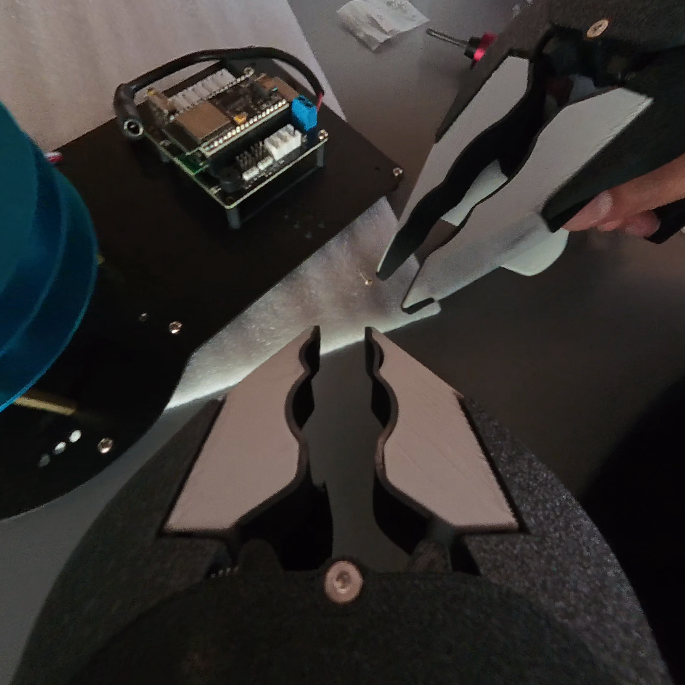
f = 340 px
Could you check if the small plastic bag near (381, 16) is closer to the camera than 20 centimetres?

No

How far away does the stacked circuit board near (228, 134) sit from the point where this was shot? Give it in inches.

6.3 inches

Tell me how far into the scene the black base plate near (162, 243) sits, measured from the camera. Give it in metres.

0.172 metres

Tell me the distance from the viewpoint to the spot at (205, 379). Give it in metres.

0.159 metres

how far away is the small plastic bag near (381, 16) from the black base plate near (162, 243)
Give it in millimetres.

239 millimetres

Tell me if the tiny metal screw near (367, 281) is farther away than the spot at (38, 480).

Yes

